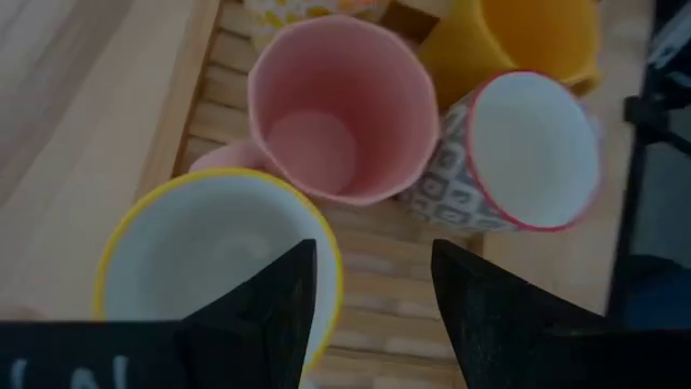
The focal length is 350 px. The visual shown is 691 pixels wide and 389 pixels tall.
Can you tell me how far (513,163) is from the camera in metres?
0.175

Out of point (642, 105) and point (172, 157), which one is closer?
point (172, 157)

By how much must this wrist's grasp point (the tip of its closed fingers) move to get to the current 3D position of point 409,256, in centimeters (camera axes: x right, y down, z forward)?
(3.7, 2.5, 15.5)

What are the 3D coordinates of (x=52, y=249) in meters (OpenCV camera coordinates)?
(-0.173, 0.030, 0.203)

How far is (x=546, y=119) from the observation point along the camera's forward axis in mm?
188

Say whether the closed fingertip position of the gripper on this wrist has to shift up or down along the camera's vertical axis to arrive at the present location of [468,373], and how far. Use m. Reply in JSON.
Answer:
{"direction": "down", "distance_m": 0.023}

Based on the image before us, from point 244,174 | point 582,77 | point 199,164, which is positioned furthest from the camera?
point 582,77

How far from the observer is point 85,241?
0.683 feet

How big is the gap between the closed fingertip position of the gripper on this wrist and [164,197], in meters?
0.078

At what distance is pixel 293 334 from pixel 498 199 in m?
0.123

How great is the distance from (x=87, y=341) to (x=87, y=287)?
0.217m

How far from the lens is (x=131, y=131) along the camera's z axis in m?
0.223

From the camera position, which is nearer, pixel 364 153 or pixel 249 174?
pixel 249 174

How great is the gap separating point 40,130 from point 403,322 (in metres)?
0.267

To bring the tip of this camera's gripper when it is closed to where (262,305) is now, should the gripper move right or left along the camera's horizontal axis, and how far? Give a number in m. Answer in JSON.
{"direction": "left", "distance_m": 0.026}

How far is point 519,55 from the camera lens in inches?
9.31

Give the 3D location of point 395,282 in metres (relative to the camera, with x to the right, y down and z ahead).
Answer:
(0.035, 0.062, 0.259)

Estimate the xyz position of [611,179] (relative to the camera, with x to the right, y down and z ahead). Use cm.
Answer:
(25.9, -1.8, 34.0)

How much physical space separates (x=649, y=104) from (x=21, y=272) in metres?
0.542

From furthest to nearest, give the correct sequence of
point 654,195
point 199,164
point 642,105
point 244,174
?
point 654,195
point 642,105
point 199,164
point 244,174

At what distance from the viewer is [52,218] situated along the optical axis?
0.205m

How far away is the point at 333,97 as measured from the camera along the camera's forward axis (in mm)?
219

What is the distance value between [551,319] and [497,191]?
4.44 inches

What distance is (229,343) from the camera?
4.6 centimetres

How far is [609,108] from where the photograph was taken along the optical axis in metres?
0.353

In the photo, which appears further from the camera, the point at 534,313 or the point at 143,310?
the point at 143,310

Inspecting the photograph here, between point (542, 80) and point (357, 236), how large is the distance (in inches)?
5.88
